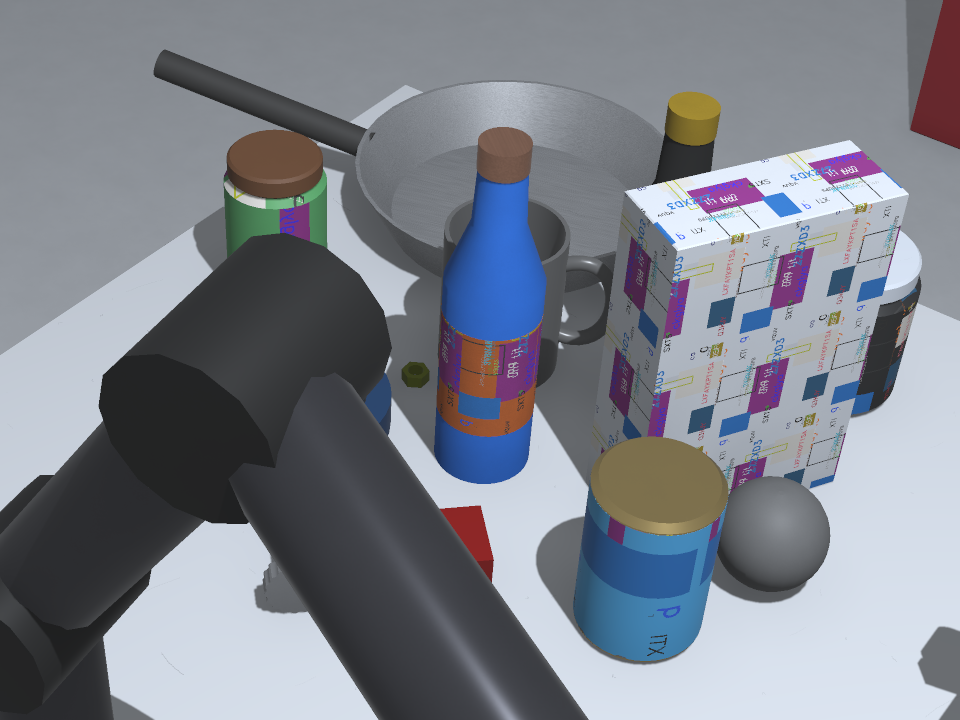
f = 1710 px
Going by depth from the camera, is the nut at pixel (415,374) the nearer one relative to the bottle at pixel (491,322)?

no

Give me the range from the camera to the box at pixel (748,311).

93.8 centimetres

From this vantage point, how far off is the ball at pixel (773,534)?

95.9 centimetres

